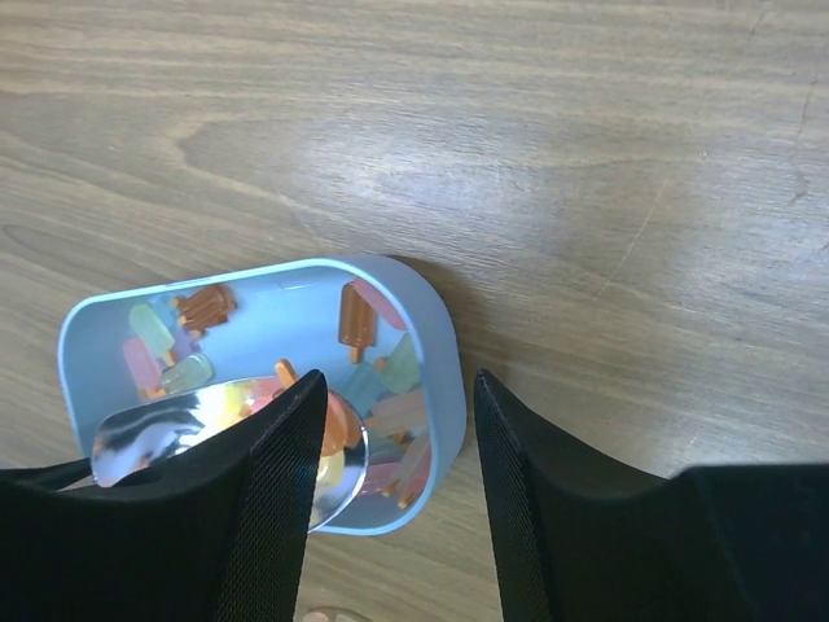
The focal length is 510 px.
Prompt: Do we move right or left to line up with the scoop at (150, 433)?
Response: Left.

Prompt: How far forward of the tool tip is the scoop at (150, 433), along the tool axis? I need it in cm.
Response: 0.6 cm.

